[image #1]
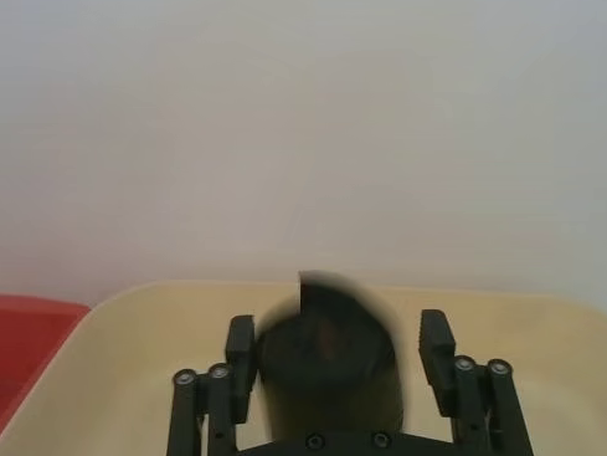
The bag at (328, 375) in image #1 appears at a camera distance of 14.9 cm.
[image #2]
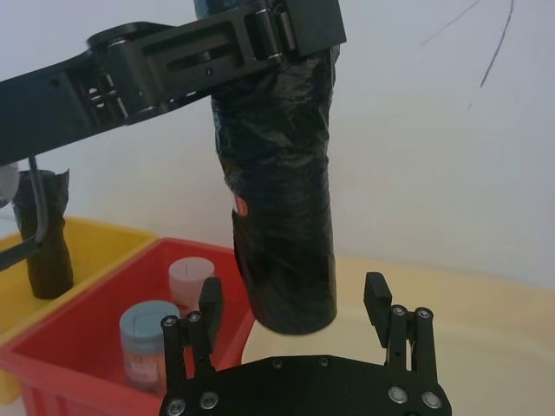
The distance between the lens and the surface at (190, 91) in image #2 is 11.2 cm.
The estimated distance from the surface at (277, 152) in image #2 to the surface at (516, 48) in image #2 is 32.1 cm.
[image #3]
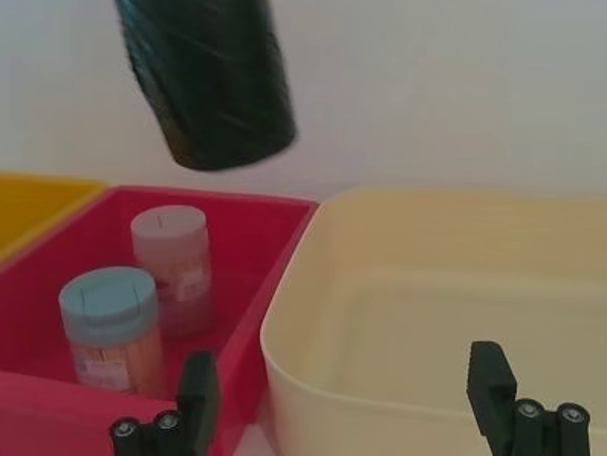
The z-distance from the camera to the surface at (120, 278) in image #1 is 36.7 cm.
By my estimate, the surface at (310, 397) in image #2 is 10.1 cm from the camera.
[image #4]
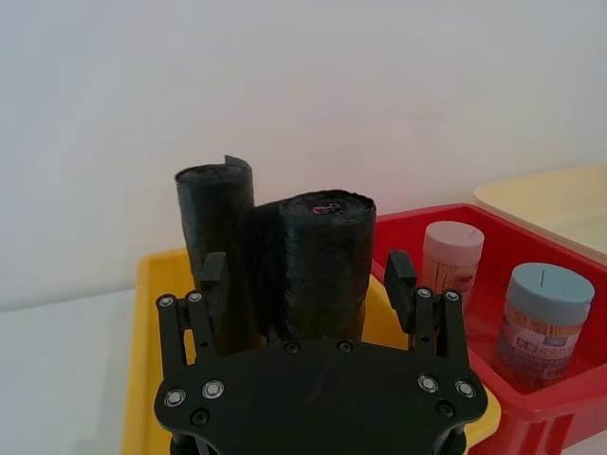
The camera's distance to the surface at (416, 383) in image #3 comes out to 35.9 cm.
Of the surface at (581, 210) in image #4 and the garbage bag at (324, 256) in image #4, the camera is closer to the garbage bag at (324, 256) in image #4.
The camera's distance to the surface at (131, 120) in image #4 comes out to 34.3 cm.
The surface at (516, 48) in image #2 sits 32.0 cm from the camera.
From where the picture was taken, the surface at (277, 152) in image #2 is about 13.4 cm away.
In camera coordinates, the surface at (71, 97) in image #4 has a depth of 32.1 cm.
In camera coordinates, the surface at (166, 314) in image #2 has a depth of 28.5 cm.
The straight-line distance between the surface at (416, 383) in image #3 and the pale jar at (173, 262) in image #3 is 16.5 cm.
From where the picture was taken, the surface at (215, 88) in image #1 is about 28.3 cm away.
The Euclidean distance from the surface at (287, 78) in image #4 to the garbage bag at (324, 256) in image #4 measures 26.4 cm.
